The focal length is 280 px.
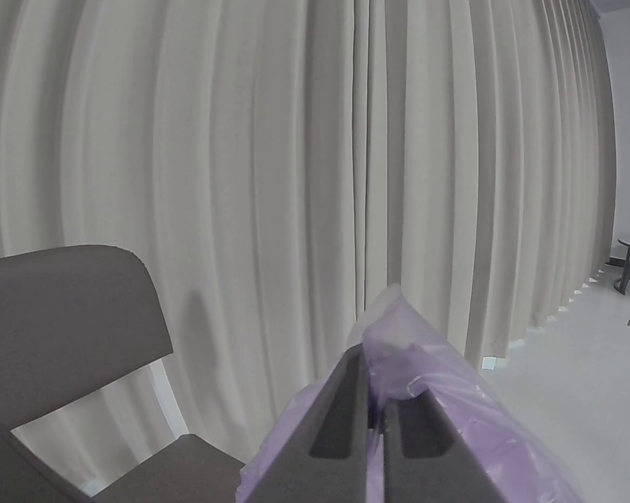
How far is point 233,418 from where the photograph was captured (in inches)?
27.85

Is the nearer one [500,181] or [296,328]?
[296,328]

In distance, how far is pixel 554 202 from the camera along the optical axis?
3.808 ft

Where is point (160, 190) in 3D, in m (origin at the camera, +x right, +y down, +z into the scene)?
(-0.364, -0.130, 0.613)

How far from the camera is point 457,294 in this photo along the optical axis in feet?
3.05

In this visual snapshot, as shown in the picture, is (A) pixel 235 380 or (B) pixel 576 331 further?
(B) pixel 576 331

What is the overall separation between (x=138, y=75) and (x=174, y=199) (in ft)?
0.96

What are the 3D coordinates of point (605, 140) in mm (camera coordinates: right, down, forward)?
(2619, -922, 1538)

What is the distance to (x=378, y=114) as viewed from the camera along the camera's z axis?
0.65 meters

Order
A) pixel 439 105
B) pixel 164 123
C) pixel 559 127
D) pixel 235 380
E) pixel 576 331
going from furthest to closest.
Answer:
pixel 576 331 → pixel 559 127 → pixel 439 105 → pixel 235 380 → pixel 164 123

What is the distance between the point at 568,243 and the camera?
54.01 inches

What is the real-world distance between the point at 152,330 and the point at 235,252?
0.896 ft

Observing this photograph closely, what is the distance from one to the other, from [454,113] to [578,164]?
1351mm

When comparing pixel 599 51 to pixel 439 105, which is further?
pixel 599 51

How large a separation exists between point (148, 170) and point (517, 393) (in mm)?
1525

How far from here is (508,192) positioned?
99.2cm

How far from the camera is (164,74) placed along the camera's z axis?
1.795 feet

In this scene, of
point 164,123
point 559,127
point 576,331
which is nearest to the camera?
point 164,123

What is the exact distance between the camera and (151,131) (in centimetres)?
57.5

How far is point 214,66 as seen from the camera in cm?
50.6

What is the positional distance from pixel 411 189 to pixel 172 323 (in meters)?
0.74

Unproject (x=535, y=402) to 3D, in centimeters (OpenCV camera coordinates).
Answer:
(87.2, 68.0, 88.6)

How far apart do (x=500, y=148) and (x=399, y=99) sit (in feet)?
1.69
